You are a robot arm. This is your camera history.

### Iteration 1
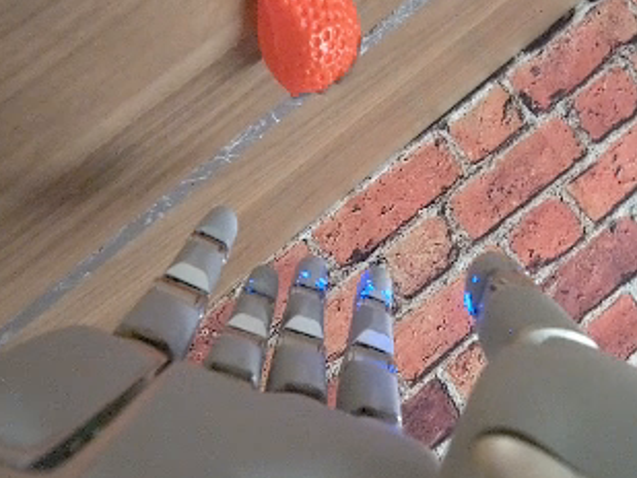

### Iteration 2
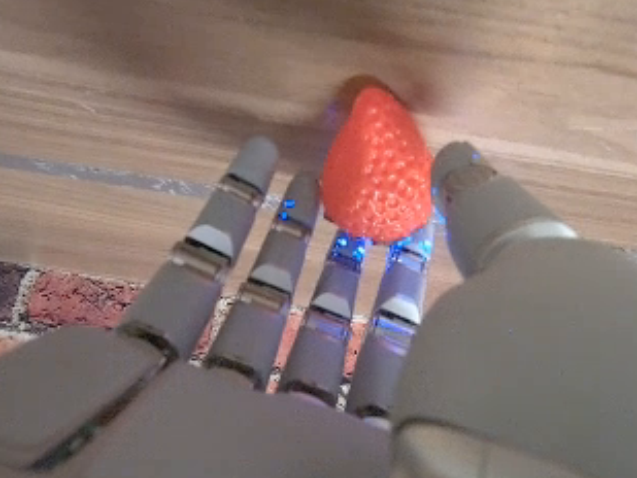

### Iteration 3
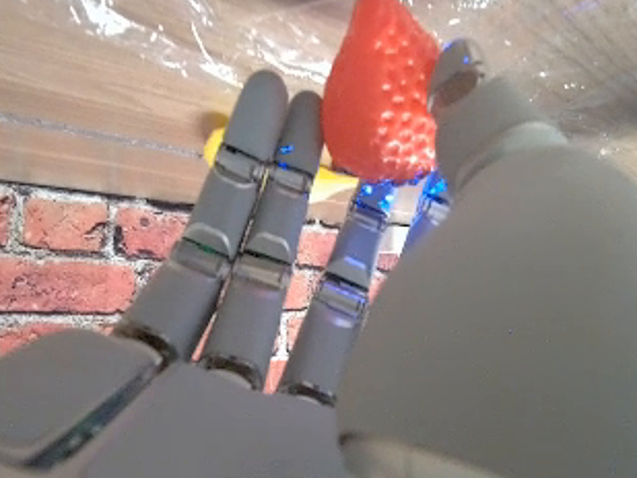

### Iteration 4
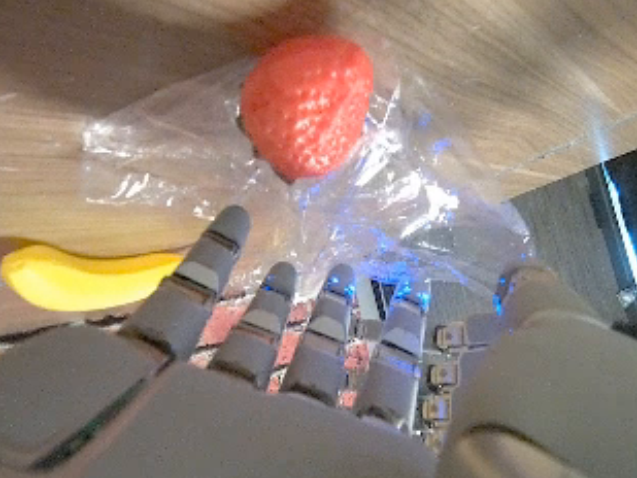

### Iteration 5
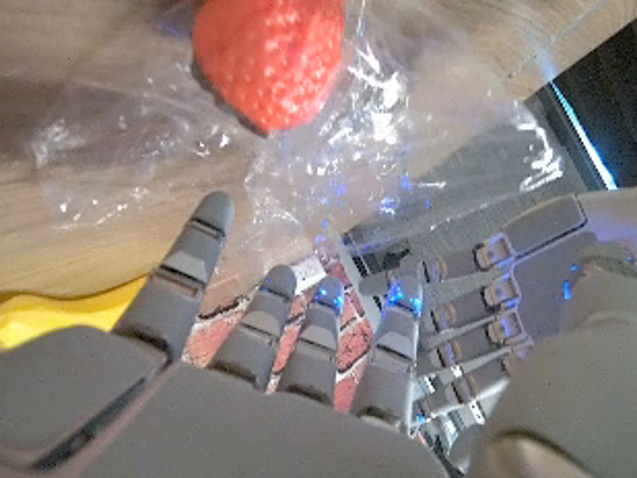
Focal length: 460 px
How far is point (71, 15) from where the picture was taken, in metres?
0.121
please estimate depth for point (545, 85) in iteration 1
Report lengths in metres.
0.562
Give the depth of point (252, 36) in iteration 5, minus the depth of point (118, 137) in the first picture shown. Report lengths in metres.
-0.077
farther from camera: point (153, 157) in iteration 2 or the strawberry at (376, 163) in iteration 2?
point (153, 157) in iteration 2
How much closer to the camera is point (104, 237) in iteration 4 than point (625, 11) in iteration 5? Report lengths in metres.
0.178
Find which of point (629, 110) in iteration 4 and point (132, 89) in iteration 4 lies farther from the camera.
point (629, 110) in iteration 4
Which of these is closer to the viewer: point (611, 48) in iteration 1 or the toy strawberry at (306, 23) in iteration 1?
toy strawberry at (306, 23) in iteration 1
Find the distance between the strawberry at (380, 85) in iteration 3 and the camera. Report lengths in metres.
0.126
